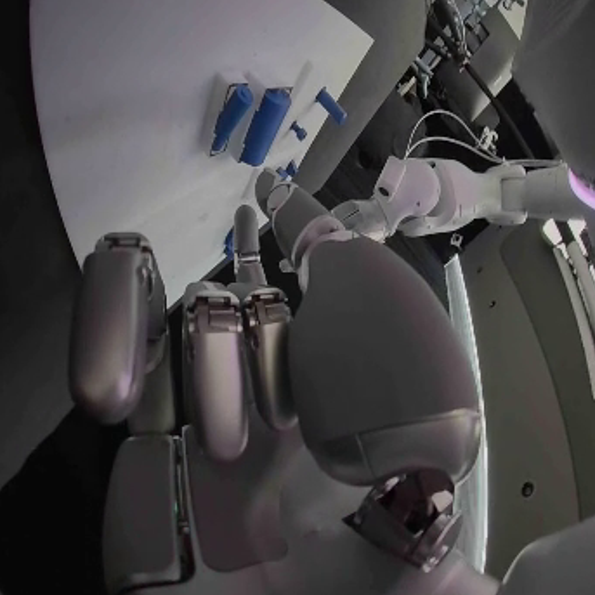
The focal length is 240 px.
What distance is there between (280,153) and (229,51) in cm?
18.8

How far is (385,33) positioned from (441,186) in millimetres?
253

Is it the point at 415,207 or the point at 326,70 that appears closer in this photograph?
the point at 326,70

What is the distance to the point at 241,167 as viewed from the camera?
24.6cm

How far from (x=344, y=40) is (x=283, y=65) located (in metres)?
0.10

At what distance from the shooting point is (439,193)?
38.5 centimetres

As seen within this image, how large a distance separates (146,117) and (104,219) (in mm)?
64

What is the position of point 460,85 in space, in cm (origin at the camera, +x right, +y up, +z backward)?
(111.8, 111.0, -107.0)

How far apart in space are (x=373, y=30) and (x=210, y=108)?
0.908ft

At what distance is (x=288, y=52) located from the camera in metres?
0.15

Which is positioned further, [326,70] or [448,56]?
[448,56]

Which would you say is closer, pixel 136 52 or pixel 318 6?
pixel 136 52

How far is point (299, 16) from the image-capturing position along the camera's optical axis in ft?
0.42

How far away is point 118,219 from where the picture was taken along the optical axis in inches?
5.36

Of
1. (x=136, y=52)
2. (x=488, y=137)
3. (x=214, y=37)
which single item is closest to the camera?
(x=136, y=52)

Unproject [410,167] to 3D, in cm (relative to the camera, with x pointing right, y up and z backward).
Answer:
(21.3, 19.1, -37.7)

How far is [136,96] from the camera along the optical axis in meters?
0.09

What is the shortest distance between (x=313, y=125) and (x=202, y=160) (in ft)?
0.69

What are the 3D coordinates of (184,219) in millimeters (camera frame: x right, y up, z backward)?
(-118, 63, -220)

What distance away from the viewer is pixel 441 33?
567mm

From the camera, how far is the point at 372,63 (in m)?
0.32

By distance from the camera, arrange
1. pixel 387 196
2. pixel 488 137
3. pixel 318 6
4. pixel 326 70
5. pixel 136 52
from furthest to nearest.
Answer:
pixel 488 137 > pixel 387 196 > pixel 326 70 > pixel 318 6 > pixel 136 52

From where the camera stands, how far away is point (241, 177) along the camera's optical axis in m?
0.27
